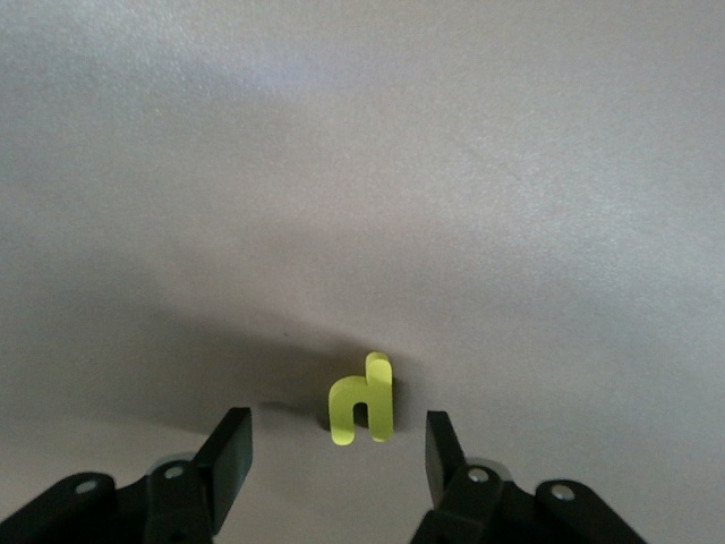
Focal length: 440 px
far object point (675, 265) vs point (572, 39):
point (675, 265)
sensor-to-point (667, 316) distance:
169 mm
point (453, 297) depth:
159 mm
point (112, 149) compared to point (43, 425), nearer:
point (112, 149)
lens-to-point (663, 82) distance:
145 mm
